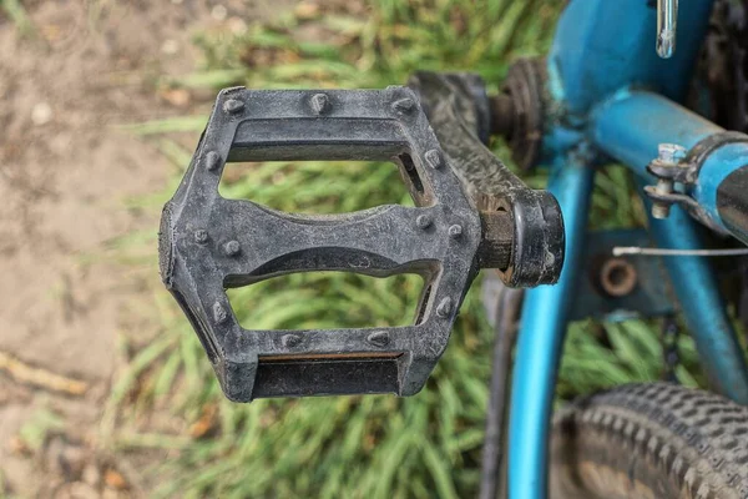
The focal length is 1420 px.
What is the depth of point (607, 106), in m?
0.654
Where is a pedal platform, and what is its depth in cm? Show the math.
Pixel: (321, 242)
Edges: (171, 292), (463, 190)
Size in the image = sqrt((463 - 171)^2 + (292 - 190)^2) = 309 px
Actual size: about 10.4 cm
Distance from the camera = focal length * actual size / size in the image = 1420 * 10.4 / 309 = 47.8 cm
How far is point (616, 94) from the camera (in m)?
0.655
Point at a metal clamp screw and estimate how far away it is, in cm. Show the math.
Pixel: (666, 184)
Edges: (658, 218), (672, 144)
Size in the image = sqrt((672 - 658)^2 + (218 - 144)^2) = 75 px
Actual size: about 3.0 cm
Distance from the camera = focal length * actual size / size in the image = 1420 * 3.0 / 75 = 56.8 cm
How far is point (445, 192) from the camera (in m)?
0.482
